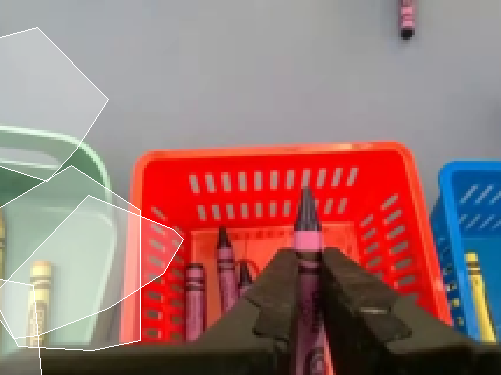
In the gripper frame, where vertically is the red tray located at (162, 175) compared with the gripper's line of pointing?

Up by 1.5 cm.

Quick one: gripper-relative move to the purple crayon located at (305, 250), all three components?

Left by 0.2 cm, up by 1.2 cm, back by 0.8 cm.

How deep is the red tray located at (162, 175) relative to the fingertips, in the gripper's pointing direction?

5.4 cm.

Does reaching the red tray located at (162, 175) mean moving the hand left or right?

Left.

